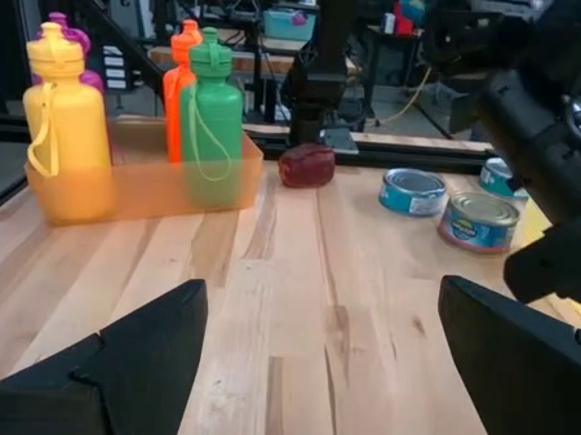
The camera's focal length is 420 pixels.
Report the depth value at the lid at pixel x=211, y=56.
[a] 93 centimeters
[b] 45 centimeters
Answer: [b]
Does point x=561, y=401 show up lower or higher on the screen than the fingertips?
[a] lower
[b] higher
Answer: [a]
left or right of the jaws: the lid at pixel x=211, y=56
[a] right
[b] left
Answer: [b]
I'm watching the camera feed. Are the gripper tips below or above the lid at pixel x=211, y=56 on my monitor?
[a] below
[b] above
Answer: [a]
